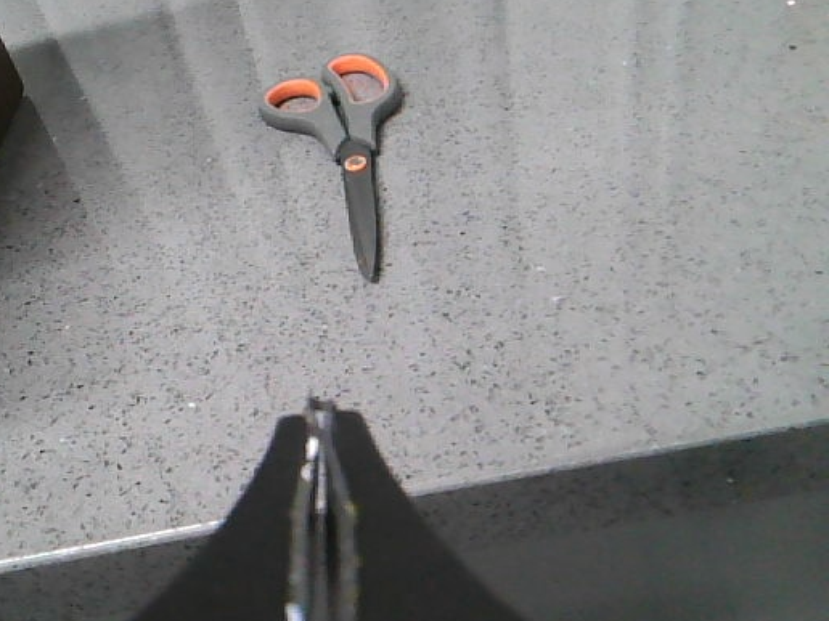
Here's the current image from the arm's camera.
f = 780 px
Is 0.74 m more than the distance from the fingertips to the scissors seen at column 341, row 108? (yes/no)
yes

